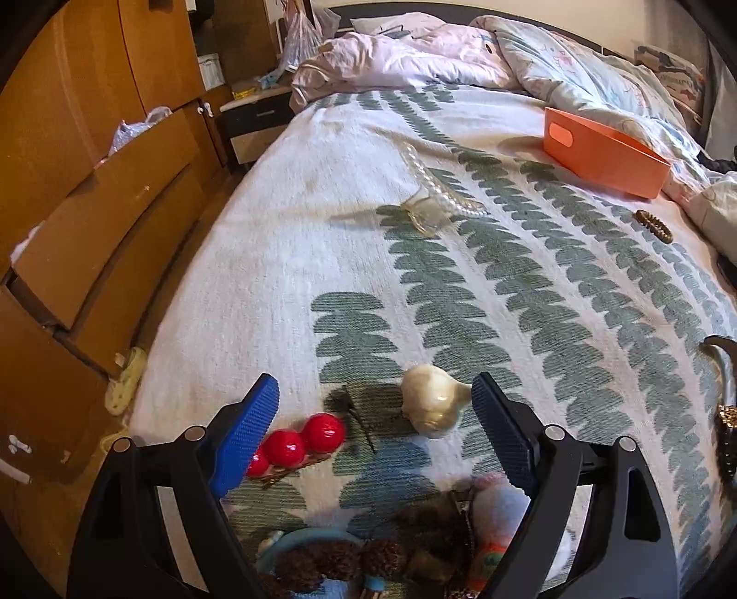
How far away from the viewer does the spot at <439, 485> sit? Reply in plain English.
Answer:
The z-distance from the camera to the spot at <439, 485> is 10.8 centimetres.
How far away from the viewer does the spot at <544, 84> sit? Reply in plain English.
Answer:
The z-distance from the camera to the spot at <544, 84> is 51.8 centimetres.
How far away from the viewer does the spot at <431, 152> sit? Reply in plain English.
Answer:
The z-distance from the camera to the spot at <431, 152> is 31.9 centimetres.
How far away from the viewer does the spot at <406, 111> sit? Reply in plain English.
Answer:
The z-distance from the camera to the spot at <406, 111> is 47.7 centimetres.
